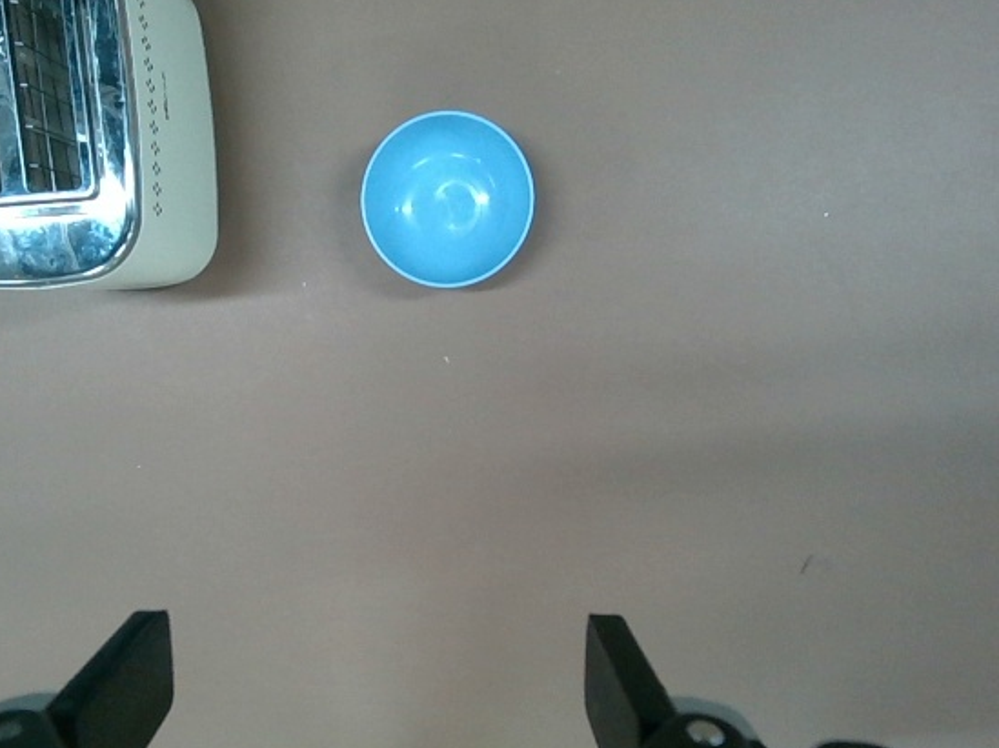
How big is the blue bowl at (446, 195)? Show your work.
True span ≈ 13.5 cm
Edge pixels: (447, 111), (447, 286)
Apparent span = 286 − 111 = 175 px
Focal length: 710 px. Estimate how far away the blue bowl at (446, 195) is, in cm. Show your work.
Depth = focal length × true span / apparent span = 710 × 13.5 / 175 = 54.8 cm
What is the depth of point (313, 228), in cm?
60.0
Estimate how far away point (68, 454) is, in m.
0.634
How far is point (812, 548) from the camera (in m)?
0.618
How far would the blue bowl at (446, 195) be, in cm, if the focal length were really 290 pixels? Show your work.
Depth = focal length × true span / apparent span = 290 × 13.5 / 175 = 22.4 cm
